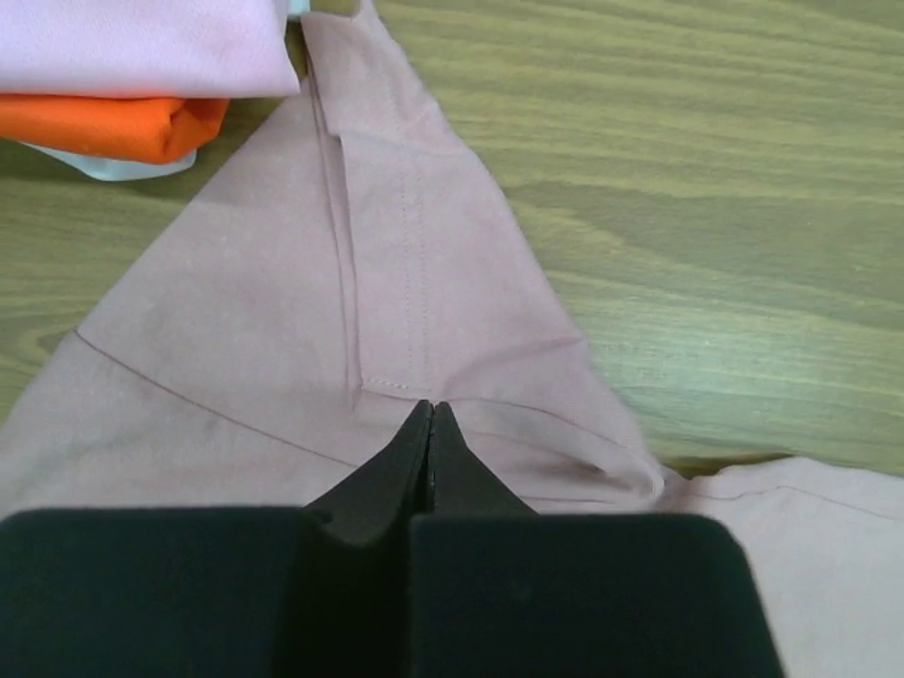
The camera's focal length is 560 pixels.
What's the approach-axis offset to the cloth seen at x=349, y=276 from the fingertips?
A: 0.072 m
B: 0.033 m

A: 0.072 m

How far is the fabric seen at x=143, y=130 in front of your fingers, counting only the gripper's forward direction?
A: 0.063 m
B: 0.031 m
C: 0.044 m

A: 0.063 m

What's the left-right separation from the fingertips to the cloth seen at x=349, y=276?
A: 0.033 m to the left
B: 0.033 m to the right

A: 0.033 m to the left

I'm aiming for the fabric seen at x=143, y=130: left or right from here?
A: left
B: right

A: left

